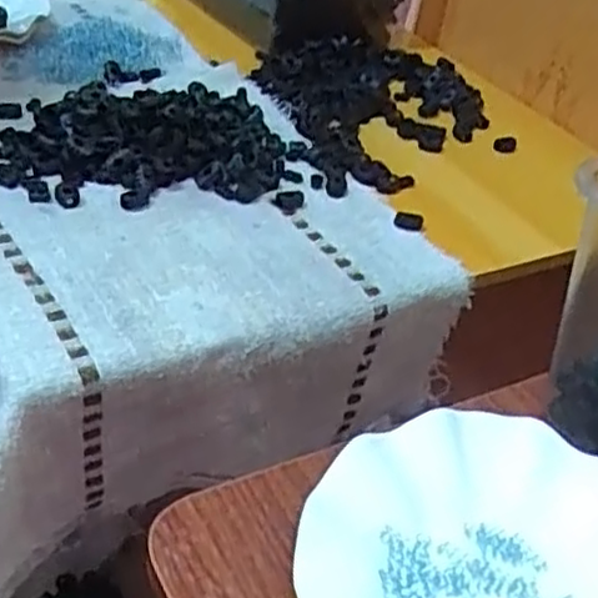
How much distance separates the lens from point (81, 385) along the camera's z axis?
0.47 m

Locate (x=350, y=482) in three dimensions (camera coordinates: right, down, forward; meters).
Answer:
(0.023, 0.082, 0.379)

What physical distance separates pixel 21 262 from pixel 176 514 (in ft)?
0.76

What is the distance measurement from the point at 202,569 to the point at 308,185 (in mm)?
364

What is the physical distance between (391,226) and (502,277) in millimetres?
90

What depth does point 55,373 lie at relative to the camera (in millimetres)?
462

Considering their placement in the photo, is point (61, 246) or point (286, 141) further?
point (286, 141)

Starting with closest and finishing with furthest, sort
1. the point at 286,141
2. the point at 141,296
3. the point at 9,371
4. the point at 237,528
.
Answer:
the point at 237,528
the point at 9,371
the point at 141,296
the point at 286,141

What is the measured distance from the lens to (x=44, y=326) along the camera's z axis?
1.604 feet

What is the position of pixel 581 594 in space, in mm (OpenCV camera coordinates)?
(121, 126, 368)

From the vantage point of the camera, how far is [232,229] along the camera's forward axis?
1.939 ft

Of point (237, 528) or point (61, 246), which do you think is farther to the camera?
point (61, 246)

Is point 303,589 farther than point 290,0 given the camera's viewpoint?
No

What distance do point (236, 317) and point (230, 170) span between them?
159 mm

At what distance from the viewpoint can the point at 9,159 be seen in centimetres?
61.1

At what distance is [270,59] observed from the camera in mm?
824

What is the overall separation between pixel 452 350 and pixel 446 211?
10.9cm

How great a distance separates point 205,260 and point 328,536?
24.8 cm

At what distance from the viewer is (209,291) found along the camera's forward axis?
0.53 metres

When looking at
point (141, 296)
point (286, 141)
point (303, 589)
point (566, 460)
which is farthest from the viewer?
point (286, 141)

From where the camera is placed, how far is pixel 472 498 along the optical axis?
1.297ft

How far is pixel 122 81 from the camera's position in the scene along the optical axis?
2.382 ft

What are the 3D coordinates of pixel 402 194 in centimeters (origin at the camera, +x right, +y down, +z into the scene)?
(8.3, -8.4, 66.6)
